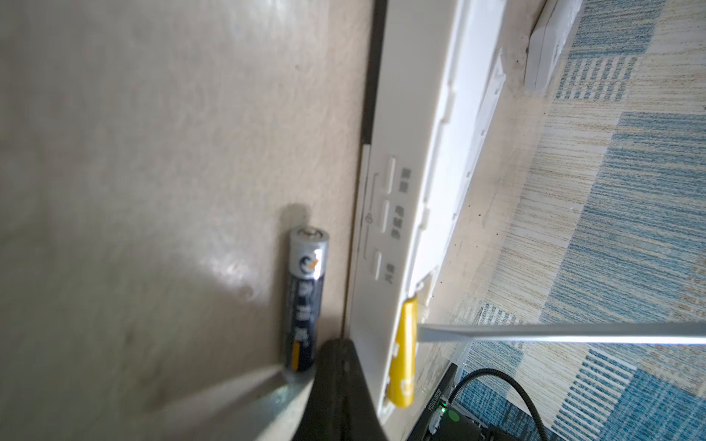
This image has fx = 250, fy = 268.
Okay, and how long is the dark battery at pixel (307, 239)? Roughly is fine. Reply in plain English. Based on the photo, the length of the dark battery at pixel (307, 239) is estimated at 39 mm.
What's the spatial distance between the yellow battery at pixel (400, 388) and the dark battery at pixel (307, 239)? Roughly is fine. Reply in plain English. The actual distance between the yellow battery at pixel (400, 388) and the dark battery at pixel (307, 239) is close to 69 mm.
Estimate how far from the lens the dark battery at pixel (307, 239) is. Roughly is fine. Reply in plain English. The dark battery at pixel (307, 239) appears at a camera distance of 60 mm.
